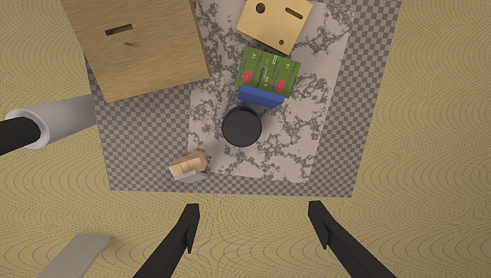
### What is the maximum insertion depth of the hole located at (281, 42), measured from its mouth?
1.0 centimeters

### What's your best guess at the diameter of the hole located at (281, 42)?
0.9 centimeters

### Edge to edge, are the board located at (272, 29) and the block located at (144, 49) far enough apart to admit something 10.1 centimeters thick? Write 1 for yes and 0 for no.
0

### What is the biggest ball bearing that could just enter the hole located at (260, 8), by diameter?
1.7 centimeters

